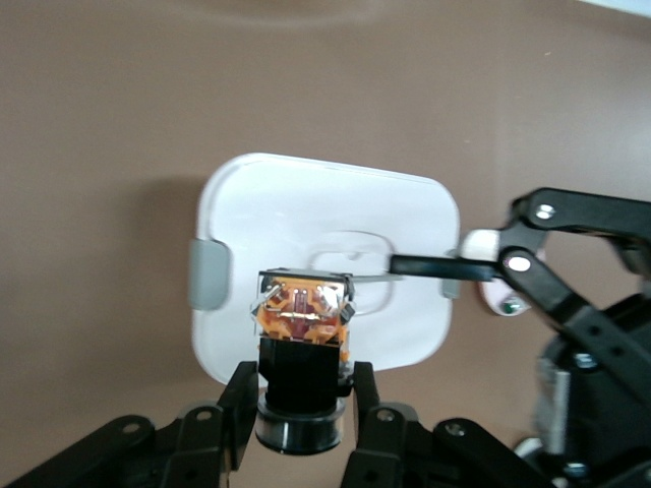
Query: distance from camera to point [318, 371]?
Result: 13.3 centimetres
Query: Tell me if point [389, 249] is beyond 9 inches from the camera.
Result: Yes
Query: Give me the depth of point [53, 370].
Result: 44.2 centimetres
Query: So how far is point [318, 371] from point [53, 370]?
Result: 44.7 centimetres
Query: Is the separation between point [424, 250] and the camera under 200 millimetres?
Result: No
